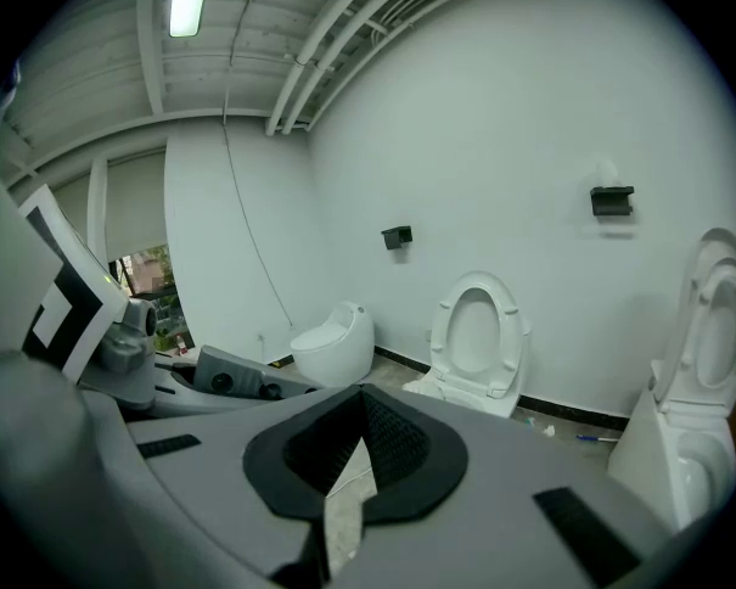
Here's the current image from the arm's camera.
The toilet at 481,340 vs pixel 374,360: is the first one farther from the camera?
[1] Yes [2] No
[2] No
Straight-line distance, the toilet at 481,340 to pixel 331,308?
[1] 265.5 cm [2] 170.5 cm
[2] 170.5 cm
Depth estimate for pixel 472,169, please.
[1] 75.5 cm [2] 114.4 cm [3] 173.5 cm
[1] 75.5 cm
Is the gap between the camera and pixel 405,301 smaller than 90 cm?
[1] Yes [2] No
[2] No
